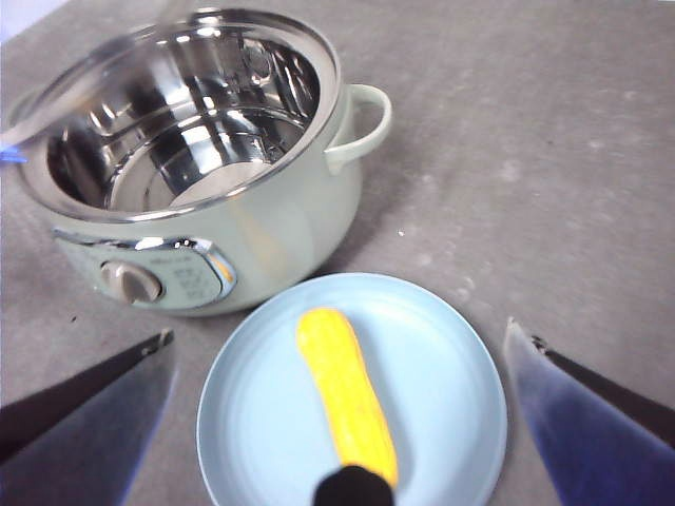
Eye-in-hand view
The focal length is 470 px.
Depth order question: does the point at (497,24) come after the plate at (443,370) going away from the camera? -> Yes
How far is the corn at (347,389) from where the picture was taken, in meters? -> About 0.302 m
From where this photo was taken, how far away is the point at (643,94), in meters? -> About 0.488 m
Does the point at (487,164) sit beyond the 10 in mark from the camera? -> Yes
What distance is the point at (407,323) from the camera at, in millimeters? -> About 358 mm
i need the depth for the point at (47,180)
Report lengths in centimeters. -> About 32.8 cm
